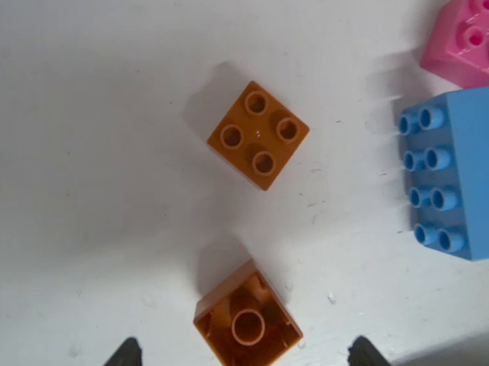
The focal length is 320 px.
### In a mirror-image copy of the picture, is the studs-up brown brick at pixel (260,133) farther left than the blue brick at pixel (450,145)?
no

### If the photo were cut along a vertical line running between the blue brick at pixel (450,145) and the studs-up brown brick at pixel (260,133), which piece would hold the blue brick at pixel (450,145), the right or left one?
right

